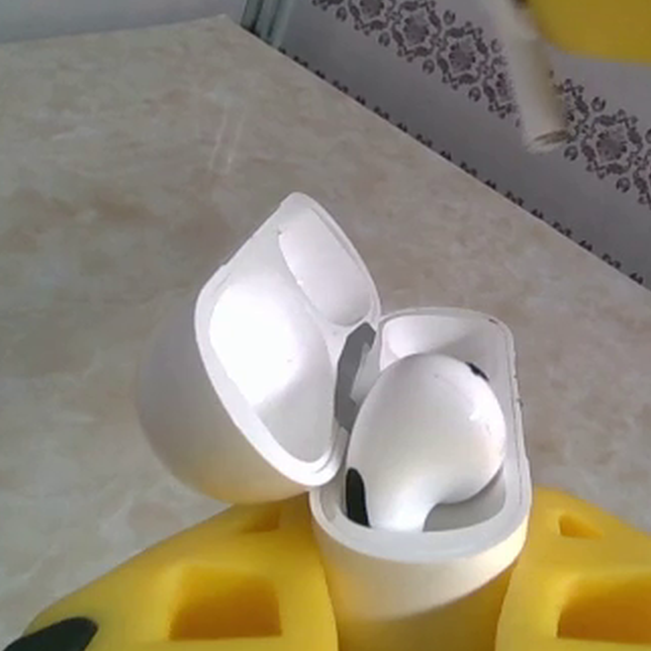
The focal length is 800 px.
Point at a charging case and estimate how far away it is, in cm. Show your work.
Location: (259, 366)
Endpoints: (202, 289), (521, 544)
Size in the image = √((521 − 202)² + (544 − 289)²) = 408 px
Actual size ≈ 3.7 cm
Depth = focal length × actual size ÷ size in the image = 800 × 3.7 ÷ 408 = 7.3 cm
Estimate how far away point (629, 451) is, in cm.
52.0
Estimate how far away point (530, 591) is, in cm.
6.7
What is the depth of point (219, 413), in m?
0.066
